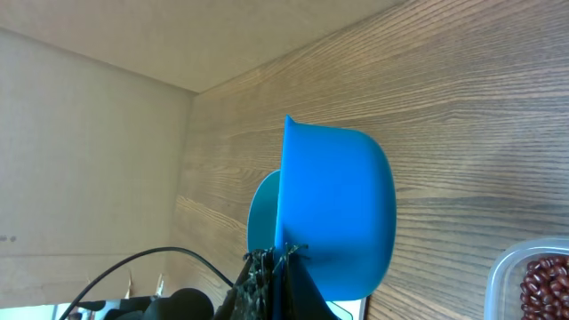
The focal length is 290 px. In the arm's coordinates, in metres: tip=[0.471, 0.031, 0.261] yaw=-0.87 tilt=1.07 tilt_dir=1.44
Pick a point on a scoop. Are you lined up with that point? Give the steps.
Scoop: at (342, 209)
Where the gripper would land if lowered vertically: (515, 251)
Offset right in the picture ~ 0.014 m, after correcting for the viewing angle (in raw pixels, the point is left of the landing spot)
Offset up in the picture ~ 0.018 m
Picture right, in the arm's axes = (cos(yaw), sin(yaw)) = (cos(-0.87), sin(-0.87)) = (0.645, -0.764)
Picture up, in the arm's axes = (-sin(yaw), cos(yaw)) = (0.764, 0.645)
Move = offset right * picture right + offset up * picture up = 0.014 * (0.645, -0.764) + 0.018 * (0.764, 0.645) = (0.023, 0.001) m
Goal = tip + move = (0.471, 0.031) + (0.023, 0.001) = (0.494, 0.032) m
Distance to move = sqrt(0.023**2 + 0.001**2) = 0.023 m
Lined up (within 0.02 m)? 0.023 >= 0.02, so no
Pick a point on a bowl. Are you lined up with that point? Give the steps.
Bowl: at (262, 212)
Where the gripper would land if lowered vertically: (515, 251)
Offset right in the picture ~ -0.287 m
Offset up in the picture ~ 0.051 m
Picture right, in the arm's axes = (cos(yaw), sin(yaw)) = (cos(-0.87), sin(-0.87)) = (0.645, -0.764)
Picture up, in the arm's axes = (-sin(yaw), cos(yaw)) = (0.764, 0.645)
Move = offset right * picture right + offset up * picture up = -0.287 * (0.645, -0.764) + 0.051 * (0.764, 0.645) = (-0.146, 0.252) m
Goal = tip + move = (0.471, 0.031) + (-0.146, 0.252) = (0.325, 0.283) m
Distance to move = sqrt((-0.146)**2 + 0.252**2) = 0.291 m
Lined up (within 0.02 m)? 0.291 >= 0.02, so no
